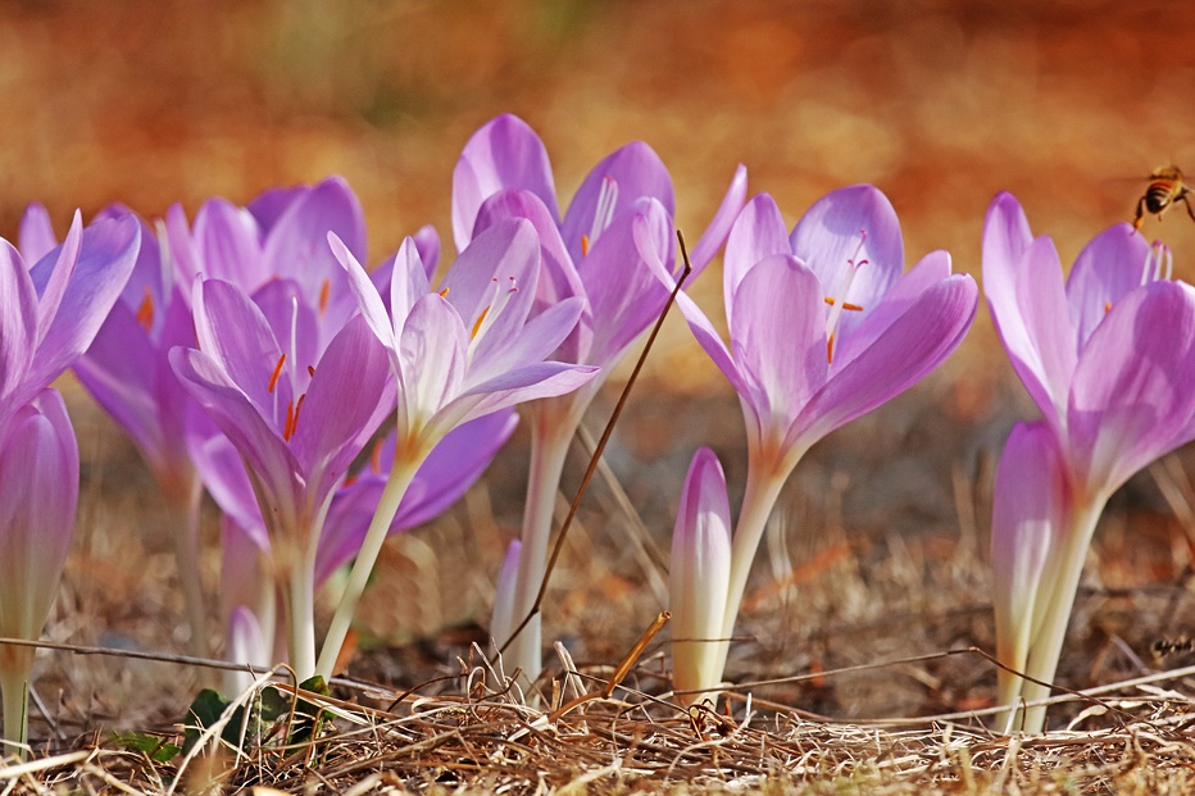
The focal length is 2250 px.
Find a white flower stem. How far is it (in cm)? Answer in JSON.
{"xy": [535, 540], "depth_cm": 44.3}
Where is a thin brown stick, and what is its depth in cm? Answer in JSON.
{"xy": [600, 447], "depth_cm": 43.8}
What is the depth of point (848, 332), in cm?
42.9
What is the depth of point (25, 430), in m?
0.418
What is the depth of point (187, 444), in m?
0.456
